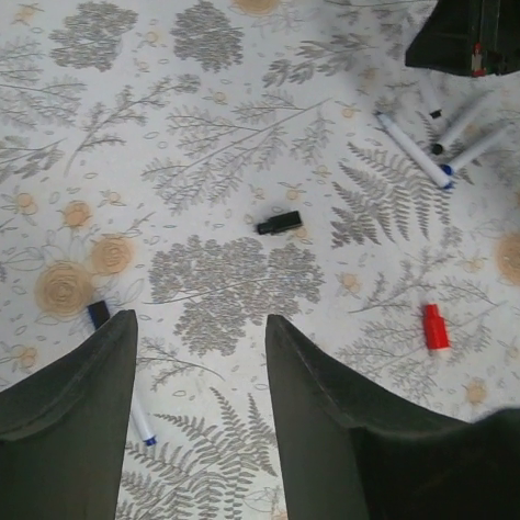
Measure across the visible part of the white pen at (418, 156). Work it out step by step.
True span ~ 8.6 cm
Edge pixels: (376, 114), (450, 188)
Span in pixels = sqrt((450 - 376)**2 + (188 - 114)**2) = 105 px
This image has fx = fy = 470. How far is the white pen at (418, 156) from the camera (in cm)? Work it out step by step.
Depth = focal length * true span / span in pixels = 470 * 8.6 / 105 = 38.5 cm
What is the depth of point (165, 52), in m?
0.37
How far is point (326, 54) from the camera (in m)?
0.40
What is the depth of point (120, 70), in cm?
36.5
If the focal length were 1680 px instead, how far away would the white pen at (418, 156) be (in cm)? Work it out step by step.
Depth = focal length * true span / span in pixels = 1680 * 8.6 / 105 = 137.6 cm
